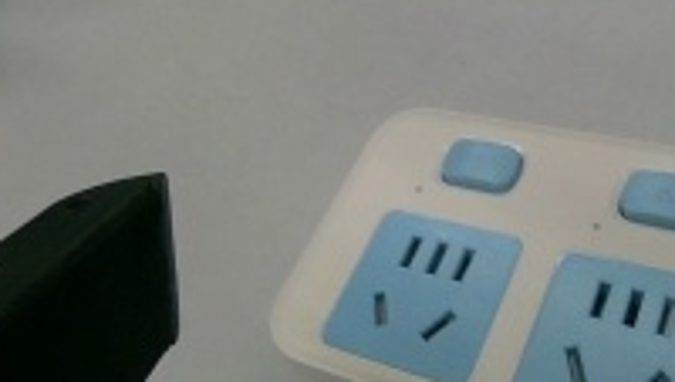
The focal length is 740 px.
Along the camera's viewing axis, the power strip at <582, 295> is 0.137 metres out.
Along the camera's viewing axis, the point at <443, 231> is 0.158 metres out.
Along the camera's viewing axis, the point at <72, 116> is 0.286 metres out.
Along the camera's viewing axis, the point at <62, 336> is 0.073 metres out.
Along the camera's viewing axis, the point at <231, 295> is 0.209 metres out.
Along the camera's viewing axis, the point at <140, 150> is 0.261 metres out.
